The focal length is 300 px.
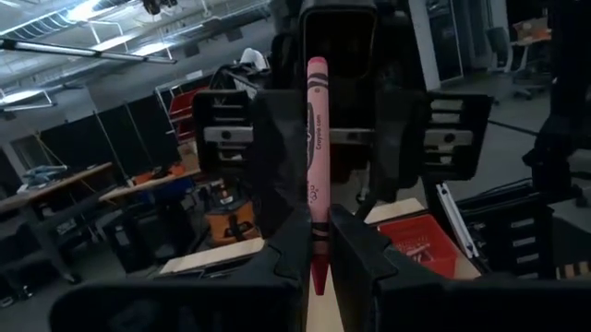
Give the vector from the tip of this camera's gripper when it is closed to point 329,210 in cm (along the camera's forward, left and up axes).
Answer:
(-0.9, -0.1, 0.5)

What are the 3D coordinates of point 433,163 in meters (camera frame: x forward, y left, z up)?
(0.201, -0.092, 0.003)

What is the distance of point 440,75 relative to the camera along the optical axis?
15.295 feet

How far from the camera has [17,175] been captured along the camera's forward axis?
12.896ft

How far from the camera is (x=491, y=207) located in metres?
0.632

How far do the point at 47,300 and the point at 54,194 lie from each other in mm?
1082

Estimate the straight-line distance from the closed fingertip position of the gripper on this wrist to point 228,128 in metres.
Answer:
0.110

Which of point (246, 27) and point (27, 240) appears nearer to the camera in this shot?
point (27, 240)

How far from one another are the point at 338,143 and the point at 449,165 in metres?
0.077

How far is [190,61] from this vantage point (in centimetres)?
442.4

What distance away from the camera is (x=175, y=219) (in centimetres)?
284.9

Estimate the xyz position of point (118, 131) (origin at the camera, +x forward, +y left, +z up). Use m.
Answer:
(4.058, 2.446, 0.510)

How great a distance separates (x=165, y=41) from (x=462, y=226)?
4.791 m

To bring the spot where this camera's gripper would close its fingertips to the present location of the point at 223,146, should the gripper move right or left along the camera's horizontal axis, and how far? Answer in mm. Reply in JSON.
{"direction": "left", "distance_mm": 62}

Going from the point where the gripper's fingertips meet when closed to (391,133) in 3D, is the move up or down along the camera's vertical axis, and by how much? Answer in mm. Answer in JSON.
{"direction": "up", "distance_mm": 37}

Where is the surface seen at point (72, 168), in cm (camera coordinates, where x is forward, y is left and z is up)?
(365.5, 278.1, 0.4)

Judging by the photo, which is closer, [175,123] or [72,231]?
[72,231]

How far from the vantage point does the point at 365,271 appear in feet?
0.217

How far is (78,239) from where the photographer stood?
3472 mm

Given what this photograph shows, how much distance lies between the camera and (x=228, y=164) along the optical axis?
20.7 cm

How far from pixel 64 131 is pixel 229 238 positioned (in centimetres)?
336.3

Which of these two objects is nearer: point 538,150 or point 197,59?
point 538,150

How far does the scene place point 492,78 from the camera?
4.432 m

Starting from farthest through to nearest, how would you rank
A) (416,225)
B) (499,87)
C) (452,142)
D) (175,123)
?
(499,87) > (175,123) > (416,225) > (452,142)

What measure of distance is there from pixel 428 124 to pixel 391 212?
1.966 ft

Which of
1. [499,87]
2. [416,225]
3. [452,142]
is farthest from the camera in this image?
[499,87]

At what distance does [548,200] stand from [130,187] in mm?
2932
